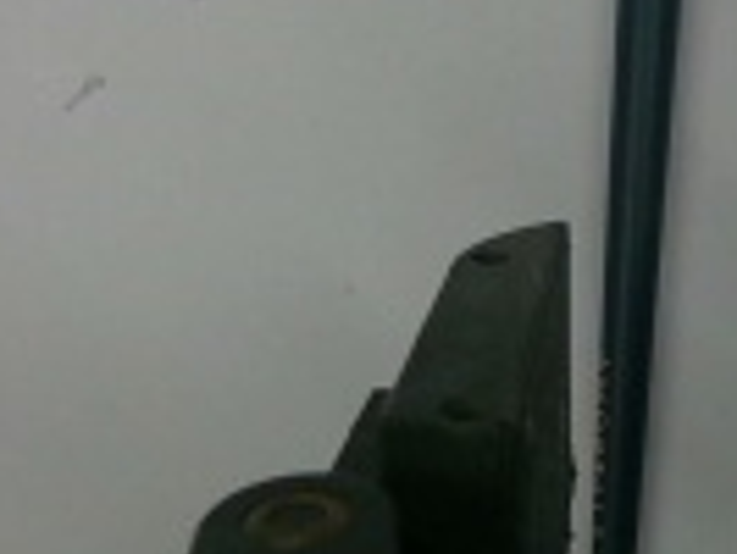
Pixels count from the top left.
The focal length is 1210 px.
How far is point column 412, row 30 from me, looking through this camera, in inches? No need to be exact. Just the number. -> 6
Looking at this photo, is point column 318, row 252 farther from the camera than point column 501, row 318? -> yes
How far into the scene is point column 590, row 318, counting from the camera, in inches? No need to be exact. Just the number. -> 6
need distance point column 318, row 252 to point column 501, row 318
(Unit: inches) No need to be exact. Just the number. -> 3
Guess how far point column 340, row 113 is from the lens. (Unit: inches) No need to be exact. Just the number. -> 6
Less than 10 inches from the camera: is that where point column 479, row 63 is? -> yes
